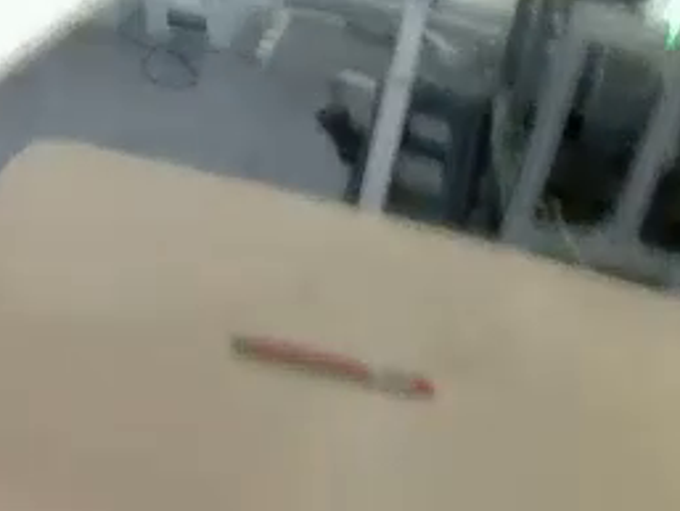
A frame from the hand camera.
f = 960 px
Pixel (332,176) — depth? Tell me briefly. -> Depth: 112.8 inches.
What's the depth of the reddish-brown pen @ (332,366) in this frame? Tell me briefly. -> 25.1 inches.
Please compare pixel (662,117) and pixel (138,379) and say which is nearer to the camera. Answer in a sentence. -> Pixel (138,379) is closer.
Give the depth of pixel (353,27) relative to the camera. Tell me briefly. -> Roughly 159.3 inches.
Compute the norm of the vector from pixel (332,176) to the reddish-brown pen @ (332,366). Answer in a sentence. -> That's roughly 88.5 inches.
Depth reading at pixel (207,385)? Answer in a sentence. -> That's 23.6 inches.
Quick one: how much further out is pixel (472,311) than pixel (117,427)? Answer in a sentence. -> Pixel (472,311) is 7.2 inches farther back.
